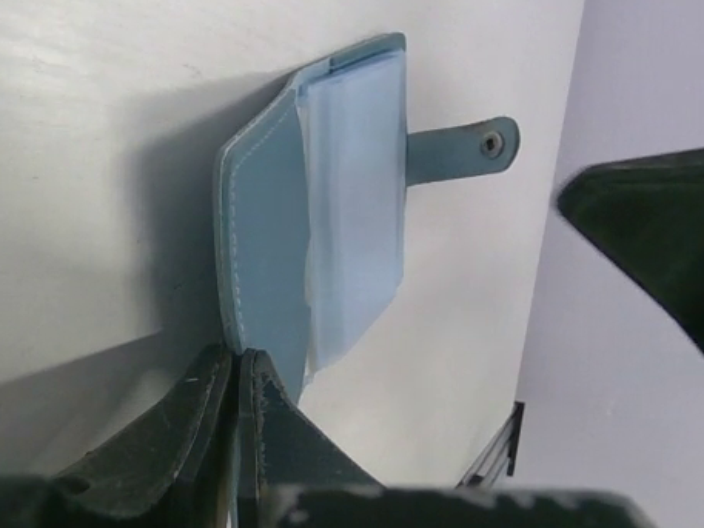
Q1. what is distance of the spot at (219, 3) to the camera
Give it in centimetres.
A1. Looks like 15.5 cm.

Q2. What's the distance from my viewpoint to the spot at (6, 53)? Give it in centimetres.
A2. It's about 10.3 cm away.

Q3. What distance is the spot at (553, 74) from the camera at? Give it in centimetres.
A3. It's about 63.0 cm away.

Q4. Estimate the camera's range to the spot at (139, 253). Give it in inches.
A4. I'd estimate 5.6 in.

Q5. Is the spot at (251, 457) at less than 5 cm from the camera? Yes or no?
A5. no

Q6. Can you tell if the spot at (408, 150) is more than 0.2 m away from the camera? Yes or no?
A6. yes

